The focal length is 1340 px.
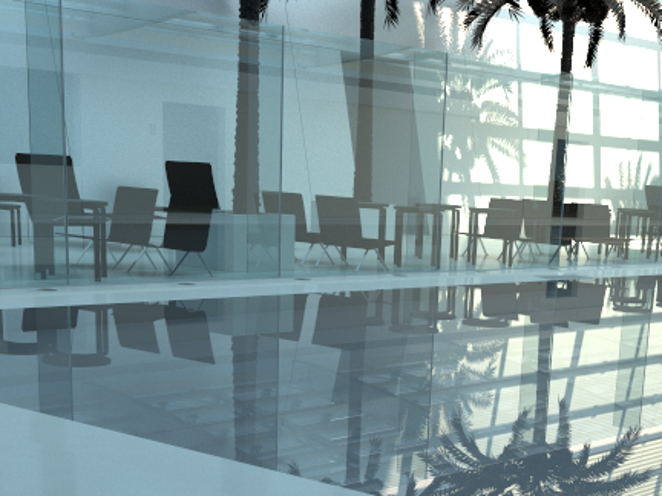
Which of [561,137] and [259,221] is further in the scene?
[561,137]

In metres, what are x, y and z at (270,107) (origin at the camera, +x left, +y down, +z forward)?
(0.62, -1.44, 15.26)

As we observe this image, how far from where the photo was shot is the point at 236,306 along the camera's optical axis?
41.8ft

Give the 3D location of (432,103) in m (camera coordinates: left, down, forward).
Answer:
(-1.27, -1.73, 17.29)

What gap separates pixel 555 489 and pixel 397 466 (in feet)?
2.56

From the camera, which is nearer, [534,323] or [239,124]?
[534,323]

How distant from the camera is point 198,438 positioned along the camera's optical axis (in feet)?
21.9

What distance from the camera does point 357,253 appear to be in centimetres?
1645

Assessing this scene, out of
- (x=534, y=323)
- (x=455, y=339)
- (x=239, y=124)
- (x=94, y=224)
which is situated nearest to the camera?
(x=455, y=339)

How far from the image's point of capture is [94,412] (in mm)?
7242

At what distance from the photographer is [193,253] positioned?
14556mm

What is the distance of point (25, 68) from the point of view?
512 inches

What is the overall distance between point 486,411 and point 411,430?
85cm

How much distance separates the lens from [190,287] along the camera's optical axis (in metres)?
14.0

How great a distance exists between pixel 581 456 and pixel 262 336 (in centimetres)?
454

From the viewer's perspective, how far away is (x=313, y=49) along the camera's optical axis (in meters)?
15.7

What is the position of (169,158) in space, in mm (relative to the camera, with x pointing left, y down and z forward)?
(1604, -845, 14268)

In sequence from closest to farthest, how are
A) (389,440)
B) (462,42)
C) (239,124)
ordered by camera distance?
(389,440) → (239,124) → (462,42)

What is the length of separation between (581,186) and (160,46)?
25.9 feet

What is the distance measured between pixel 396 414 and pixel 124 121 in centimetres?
702

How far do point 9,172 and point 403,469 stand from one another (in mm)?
7673

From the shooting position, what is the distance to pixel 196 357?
942 cm

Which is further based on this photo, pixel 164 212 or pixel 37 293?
pixel 164 212
